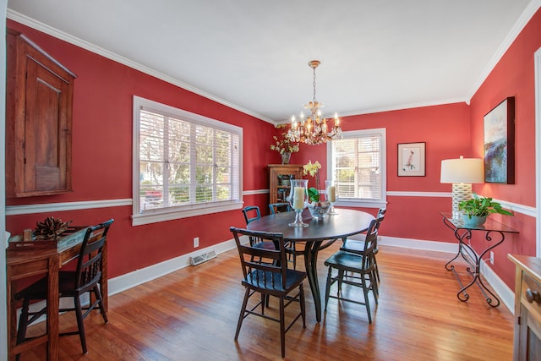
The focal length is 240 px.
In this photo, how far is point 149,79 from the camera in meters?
2.90

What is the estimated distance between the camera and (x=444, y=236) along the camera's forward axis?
13.0 ft

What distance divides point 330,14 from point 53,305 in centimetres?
284

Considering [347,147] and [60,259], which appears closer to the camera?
[60,259]

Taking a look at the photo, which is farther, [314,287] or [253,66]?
[253,66]

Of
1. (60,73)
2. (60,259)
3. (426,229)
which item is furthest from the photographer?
(426,229)

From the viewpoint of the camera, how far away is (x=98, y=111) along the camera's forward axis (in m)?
2.43

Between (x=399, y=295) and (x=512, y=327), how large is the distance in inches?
32.8

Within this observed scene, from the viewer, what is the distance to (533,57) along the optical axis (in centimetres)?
188

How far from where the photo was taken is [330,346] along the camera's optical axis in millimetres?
1761

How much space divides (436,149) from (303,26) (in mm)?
3302

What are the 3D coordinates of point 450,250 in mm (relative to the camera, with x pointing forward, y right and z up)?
(3889, 2918, -1134)

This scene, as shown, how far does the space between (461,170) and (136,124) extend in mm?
3865

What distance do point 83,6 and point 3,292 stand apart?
6.54ft

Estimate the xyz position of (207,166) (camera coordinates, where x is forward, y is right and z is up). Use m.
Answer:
(3.72, -0.97, 0.22)

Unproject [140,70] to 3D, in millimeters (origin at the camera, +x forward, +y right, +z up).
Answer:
(2801, -1511, 1280)

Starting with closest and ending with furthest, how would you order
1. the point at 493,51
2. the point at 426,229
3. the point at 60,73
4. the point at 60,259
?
the point at 60,259
the point at 60,73
the point at 493,51
the point at 426,229

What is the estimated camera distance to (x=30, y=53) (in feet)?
5.60

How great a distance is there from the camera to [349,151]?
185 inches

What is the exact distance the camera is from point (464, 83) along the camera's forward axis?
10.8ft

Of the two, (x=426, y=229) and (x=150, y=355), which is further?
(x=426, y=229)

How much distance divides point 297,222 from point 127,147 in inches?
80.5

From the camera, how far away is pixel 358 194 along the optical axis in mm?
4613
